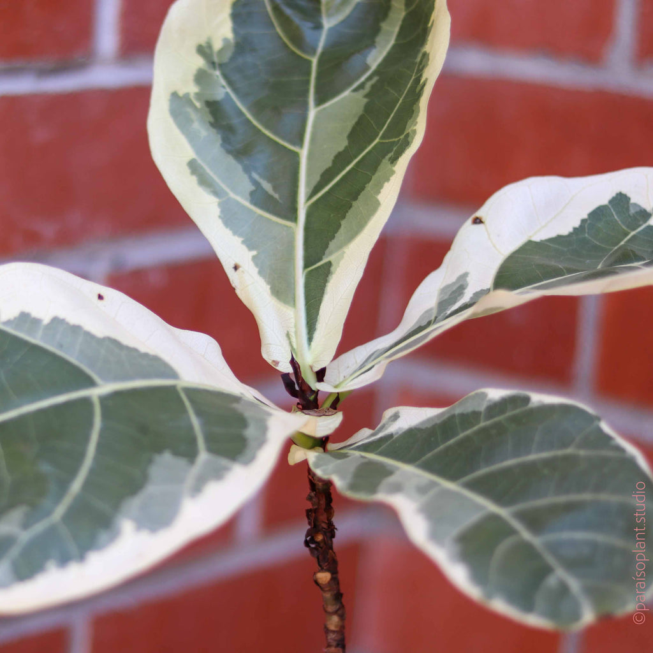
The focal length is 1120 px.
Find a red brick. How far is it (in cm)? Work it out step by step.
Location: (502, 330)
Edge pixels: (404, 287), (571, 360)
Size in the image = sqrt((571 - 404)^2 + (360 - 287)^2) = 182 px
True size ≈ 10.0 cm
Depth = focal length * true size / size in the image = 1120 * 10.0 / 182 = 61.5 cm
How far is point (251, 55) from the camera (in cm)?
39.2
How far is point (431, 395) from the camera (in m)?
0.64
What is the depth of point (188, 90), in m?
0.39
